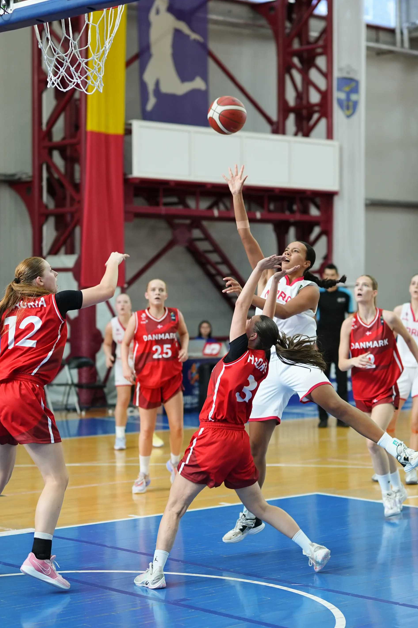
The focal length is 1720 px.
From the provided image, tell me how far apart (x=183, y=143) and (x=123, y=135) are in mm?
1535

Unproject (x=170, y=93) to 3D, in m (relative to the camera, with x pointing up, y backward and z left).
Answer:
(3.92, -30.70, 0.69)

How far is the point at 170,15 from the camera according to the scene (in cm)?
3036

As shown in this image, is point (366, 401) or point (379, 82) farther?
point (379, 82)

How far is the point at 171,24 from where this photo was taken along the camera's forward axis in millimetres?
30414

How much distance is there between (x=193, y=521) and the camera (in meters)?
12.7

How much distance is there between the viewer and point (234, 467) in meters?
9.22

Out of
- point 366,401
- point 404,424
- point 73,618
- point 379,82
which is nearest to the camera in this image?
point 73,618

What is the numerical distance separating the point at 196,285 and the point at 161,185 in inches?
238

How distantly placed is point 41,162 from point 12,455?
2071 centimetres

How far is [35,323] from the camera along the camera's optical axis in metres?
9.22

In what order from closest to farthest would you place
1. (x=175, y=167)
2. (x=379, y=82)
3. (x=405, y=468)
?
1. (x=405, y=468)
2. (x=175, y=167)
3. (x=379, y=82)

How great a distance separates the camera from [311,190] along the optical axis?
107ft

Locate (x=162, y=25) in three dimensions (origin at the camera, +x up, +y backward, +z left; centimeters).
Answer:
(504, -3018, 81)

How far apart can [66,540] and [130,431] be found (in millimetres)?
11991

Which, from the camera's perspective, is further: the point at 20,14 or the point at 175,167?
the point at 175,167

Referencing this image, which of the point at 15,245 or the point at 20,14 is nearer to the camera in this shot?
the point at 20,14

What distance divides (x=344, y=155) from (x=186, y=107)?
388 centimetres

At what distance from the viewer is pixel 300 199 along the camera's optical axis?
114 feet

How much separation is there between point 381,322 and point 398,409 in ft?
5.10

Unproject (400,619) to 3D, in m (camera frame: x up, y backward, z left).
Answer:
(-1.47, -8.30, -0.92)

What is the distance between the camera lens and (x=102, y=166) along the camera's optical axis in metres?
28.0

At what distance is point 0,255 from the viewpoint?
31.1 metres
